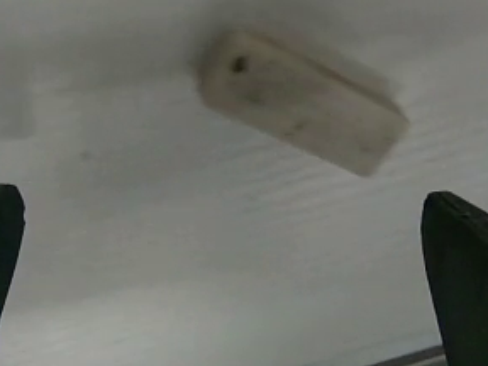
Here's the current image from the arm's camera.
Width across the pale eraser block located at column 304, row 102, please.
about 2.3 centimeters
